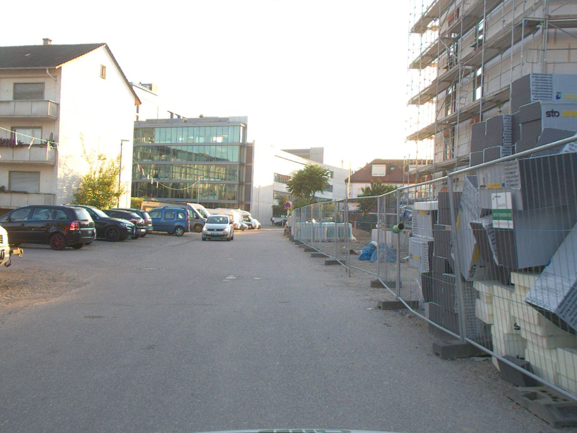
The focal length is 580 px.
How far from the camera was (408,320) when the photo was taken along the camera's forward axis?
8.79 m

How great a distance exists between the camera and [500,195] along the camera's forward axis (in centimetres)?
529

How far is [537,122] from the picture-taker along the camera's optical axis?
7.13m

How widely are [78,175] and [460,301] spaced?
36194 millimetres

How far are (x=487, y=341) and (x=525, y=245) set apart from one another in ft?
5.68

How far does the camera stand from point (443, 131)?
3133 cm

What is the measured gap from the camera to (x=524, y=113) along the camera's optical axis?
7.44m

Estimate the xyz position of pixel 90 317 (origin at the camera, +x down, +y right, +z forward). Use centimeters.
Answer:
(141, -290, 845)

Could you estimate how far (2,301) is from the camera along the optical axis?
31.2 ft

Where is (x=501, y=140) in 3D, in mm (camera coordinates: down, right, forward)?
(-993, 2900, 8021)

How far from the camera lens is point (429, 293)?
7986mm

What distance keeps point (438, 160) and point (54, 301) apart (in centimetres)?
2561

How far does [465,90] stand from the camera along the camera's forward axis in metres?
26.2

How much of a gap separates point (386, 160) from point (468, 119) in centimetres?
4816

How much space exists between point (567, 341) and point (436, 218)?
283cm

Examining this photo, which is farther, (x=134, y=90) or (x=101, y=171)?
(x=134, y=90)

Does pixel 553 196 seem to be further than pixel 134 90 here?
No

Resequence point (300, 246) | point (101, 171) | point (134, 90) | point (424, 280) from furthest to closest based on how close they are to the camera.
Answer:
1. point (134, 90)
2. point (101, 171)
3. point (300, 246)
4. point (424, 280)

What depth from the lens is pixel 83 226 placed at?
72.8ft

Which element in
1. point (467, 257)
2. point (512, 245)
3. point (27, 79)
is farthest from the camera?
point (27, 79)

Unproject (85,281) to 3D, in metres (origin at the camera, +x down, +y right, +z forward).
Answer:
(1.38, -4.49, 12.78)

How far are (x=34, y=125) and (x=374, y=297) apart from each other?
32.9 metres

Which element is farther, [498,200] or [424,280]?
[424,280]
